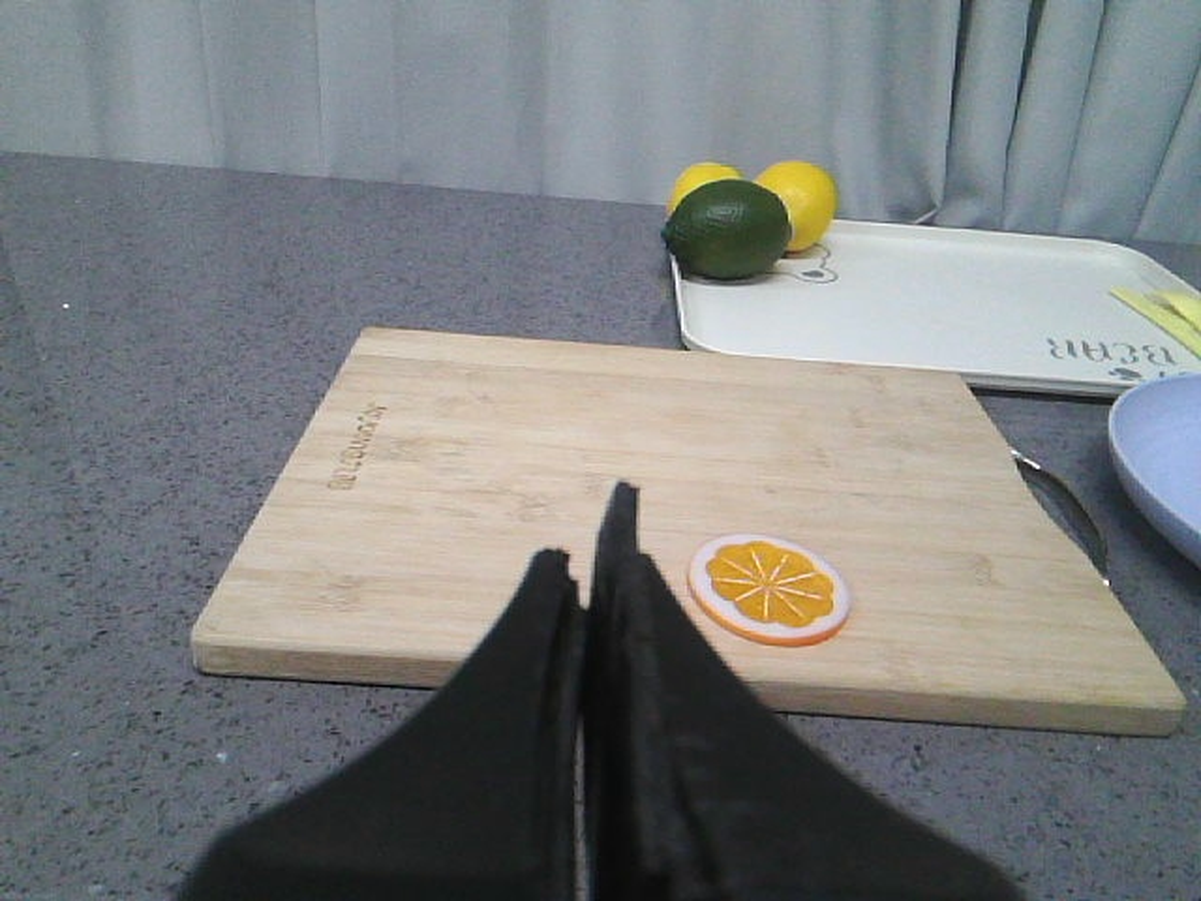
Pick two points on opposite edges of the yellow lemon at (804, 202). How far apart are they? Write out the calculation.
True size ~ 6.1 cm
Edge pixels: (786, 162), (821, 237)
Apparent size = sqrt((821 - 786)**2 + (237 - 162)**2) = 83 px
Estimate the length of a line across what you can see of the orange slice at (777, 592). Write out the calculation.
True size ~ 5.8 cm
Edge pixels: (691, 564), (847, 616)
Apparent size = sqrt((847 - 691)**2 + (616 - 564)**2) = 164 px
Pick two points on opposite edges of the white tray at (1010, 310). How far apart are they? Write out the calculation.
True size ~ 32.6 cm
Edge pixels: (674, 283), (1153, 322)
Apparent size = sqrt((1153 - 674)**2 + (322 - 283)**2) = 481 px
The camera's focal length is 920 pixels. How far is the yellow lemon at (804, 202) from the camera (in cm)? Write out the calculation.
Depth = focal length * true size / apparent size = 920 * 6.1 / 83 = 67.6 cm
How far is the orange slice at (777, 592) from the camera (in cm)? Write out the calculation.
Depth = focal length * true size / apparent size = 920 * 5.8 / 164 = 32.5 cm
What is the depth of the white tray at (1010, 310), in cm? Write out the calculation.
Depth = focal length * true size / apparent size = 920 * 32.6 / 481 = 62.4 cm
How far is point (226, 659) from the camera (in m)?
0.300
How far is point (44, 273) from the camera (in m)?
0.574
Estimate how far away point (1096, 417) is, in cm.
51.2
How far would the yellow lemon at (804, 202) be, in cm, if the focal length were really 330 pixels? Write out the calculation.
Depth = focal length * true size / apparent size = 330 * 6.1 / 83 = 24.3 cm
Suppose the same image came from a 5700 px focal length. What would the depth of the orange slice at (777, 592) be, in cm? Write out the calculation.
Depth = focal length * true size / apparent size = 5700 * 5.8 / 164 = 201.6 cm
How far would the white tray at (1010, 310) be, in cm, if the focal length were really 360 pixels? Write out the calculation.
Depth = focal length * true size / apparent size = 360 * 32.6 / 481 = 24.4 cm
